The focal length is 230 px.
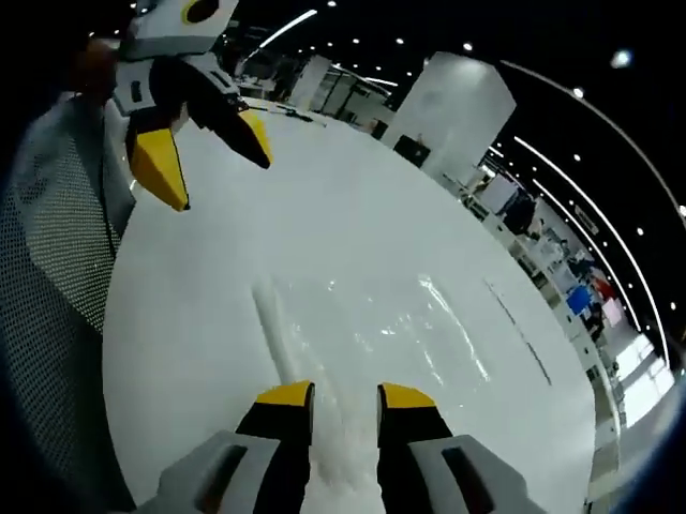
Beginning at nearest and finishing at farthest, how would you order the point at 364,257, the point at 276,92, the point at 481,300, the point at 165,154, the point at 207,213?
the point at 165,154
the point at 207,213
the point at 364,257
the point at 481,300
the point at 276,92

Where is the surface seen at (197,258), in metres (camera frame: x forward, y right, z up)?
(0.172, -0.130, 0.012)

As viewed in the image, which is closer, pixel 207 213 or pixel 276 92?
pixel 207 213

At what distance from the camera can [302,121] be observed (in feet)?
2.802

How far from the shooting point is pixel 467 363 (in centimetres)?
22.8

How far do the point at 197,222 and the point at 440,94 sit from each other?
2.916 metres

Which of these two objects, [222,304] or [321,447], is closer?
[321,447]

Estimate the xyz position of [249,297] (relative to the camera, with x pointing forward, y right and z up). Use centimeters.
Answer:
(17.3, -7.7, -2.1)

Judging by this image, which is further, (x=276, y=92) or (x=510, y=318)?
(x=276, y=92)

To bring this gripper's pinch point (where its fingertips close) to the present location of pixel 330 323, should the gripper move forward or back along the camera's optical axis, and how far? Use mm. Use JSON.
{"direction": "forward", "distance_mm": 64}

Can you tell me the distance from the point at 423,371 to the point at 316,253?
6.59 inches

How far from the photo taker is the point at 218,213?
22.2 centimetres

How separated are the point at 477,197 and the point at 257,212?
2331 millimetres

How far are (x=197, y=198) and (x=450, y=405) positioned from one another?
360 millimetres

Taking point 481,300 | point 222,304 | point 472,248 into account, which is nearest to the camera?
point 222,304

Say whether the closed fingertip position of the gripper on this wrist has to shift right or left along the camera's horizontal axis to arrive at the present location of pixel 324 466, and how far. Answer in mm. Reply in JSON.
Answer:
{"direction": "left", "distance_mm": 24}

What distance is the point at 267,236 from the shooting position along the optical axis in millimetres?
232

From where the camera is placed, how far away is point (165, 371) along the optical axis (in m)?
0.102

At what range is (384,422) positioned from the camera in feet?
0.231

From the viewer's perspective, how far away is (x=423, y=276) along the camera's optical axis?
12.50 inches

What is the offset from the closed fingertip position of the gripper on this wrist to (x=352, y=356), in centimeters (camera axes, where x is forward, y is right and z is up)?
(4.9, -0.5, -1.4)

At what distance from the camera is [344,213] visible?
34.5 centimetres

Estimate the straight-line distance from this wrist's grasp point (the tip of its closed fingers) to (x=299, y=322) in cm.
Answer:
7.1

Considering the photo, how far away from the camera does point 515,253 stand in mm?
1931

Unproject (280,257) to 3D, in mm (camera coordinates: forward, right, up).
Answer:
(219, -63, 14)

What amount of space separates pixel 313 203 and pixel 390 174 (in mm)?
493

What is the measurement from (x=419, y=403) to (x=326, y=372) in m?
0.091
